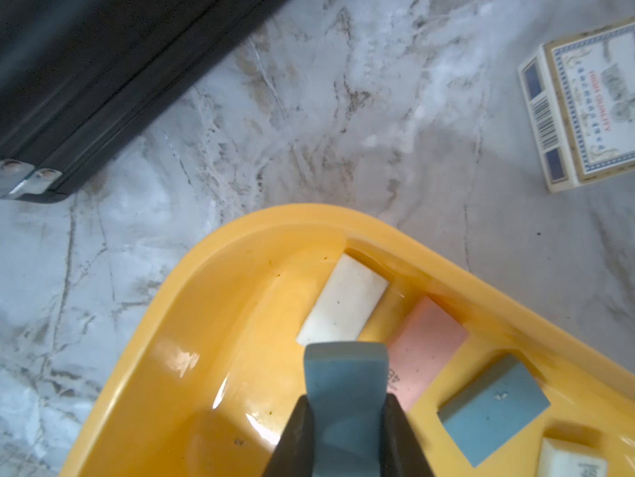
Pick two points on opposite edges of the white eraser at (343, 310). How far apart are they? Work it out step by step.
Real size ≈ 2.4 cm
Endpoints: (319, 296), (365, 324)
Size in pixels = √((365 − 319)² + (324 − 296)²) = 54 px
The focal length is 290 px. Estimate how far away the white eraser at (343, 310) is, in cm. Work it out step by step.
Depth = focal length × real size ÷ size in pixels = 290 × 2.4 ÷ 54 = 12.9 cm
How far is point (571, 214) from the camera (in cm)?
14.0
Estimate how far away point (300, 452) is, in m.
0.07
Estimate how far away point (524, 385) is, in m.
0.13
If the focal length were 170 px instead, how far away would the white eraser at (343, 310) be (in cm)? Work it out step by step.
Depth = focal length × real size ÷ size in pixels = 170 × 2.4 ÷ 54 = 7.6 cm
